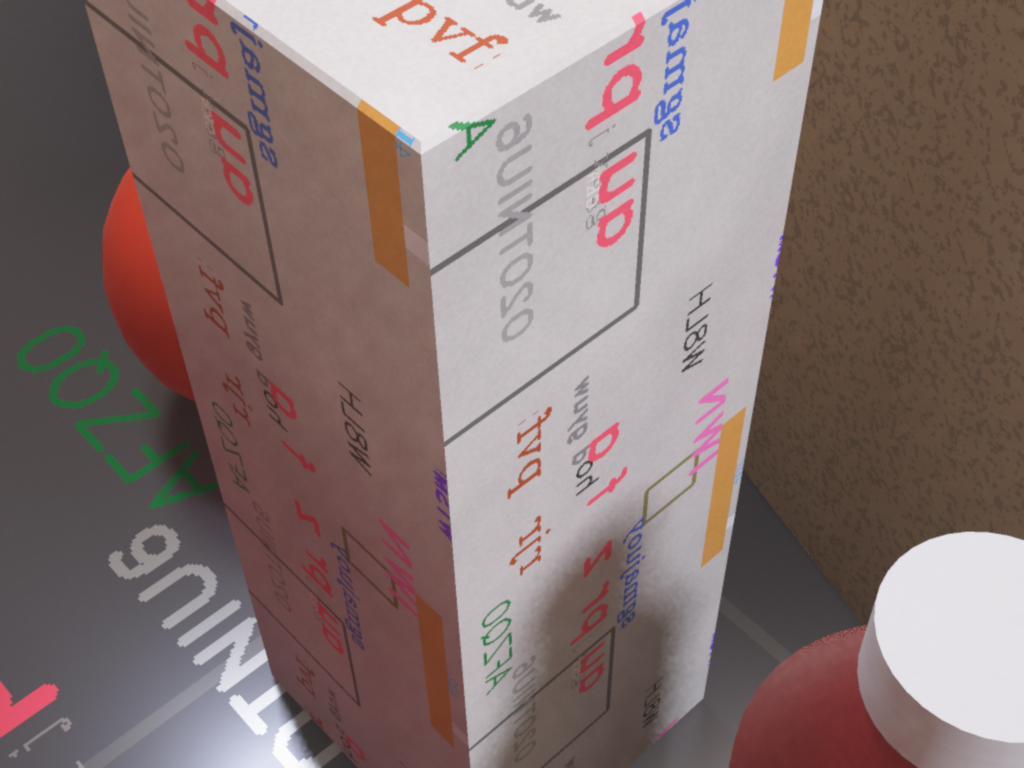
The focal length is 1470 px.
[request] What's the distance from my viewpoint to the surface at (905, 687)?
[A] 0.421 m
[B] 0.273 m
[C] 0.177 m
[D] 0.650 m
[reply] [C] 0.177 m
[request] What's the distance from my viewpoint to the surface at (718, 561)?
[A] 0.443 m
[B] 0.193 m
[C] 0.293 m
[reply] [C] 0.293 m
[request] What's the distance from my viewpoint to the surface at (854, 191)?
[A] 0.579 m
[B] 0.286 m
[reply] [B] 0.286 m
